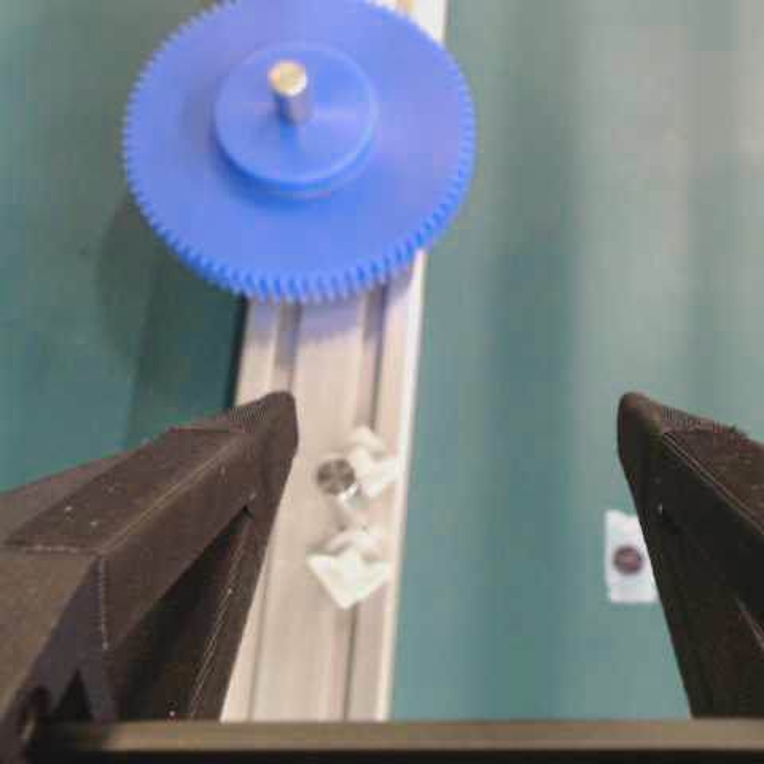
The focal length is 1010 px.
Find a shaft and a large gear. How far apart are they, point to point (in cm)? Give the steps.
Shaft: pixel (290, 88), depth ~ 31.8 cm
Large gear: pixel (300, 191), depth ~ 33.1 cm
Difference across the image ~ 3.0 cm
Depth difference = 33.1 - 31.8 = 1.3 cm
Straight-line distance = sqrt(difference across the image**2 + depth difference**2) = sqrt(3.0**2 + 1.3**2) = 3.3 cm
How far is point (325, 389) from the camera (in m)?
0.349
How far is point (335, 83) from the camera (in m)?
0.334
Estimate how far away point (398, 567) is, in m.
0.343
